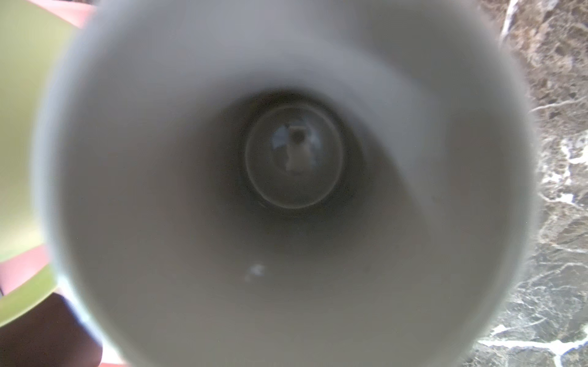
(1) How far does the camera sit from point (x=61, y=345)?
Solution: 0.122 m
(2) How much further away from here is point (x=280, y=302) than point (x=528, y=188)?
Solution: 0.026 m
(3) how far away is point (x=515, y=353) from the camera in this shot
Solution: 0.181 m
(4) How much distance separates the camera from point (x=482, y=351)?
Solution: 0.181 m
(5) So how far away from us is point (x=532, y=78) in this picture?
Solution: 0.134 m
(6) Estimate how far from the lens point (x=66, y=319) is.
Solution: 0.129 m
